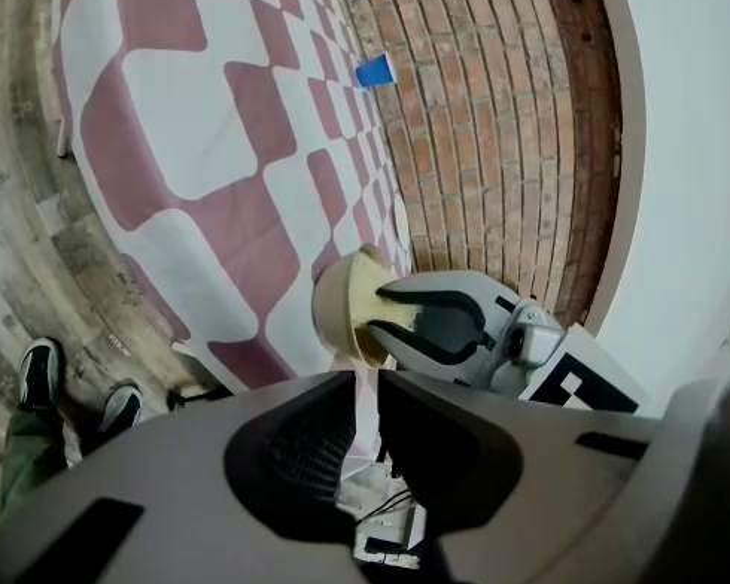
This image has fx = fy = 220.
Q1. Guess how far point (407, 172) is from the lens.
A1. 60.2 centimetres

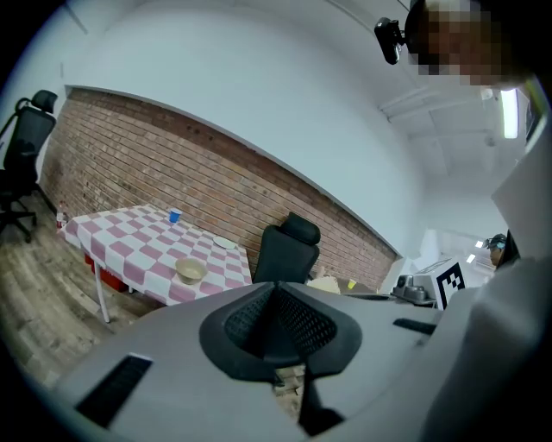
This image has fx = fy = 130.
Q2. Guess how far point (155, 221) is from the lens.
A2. 61.2 centimetres

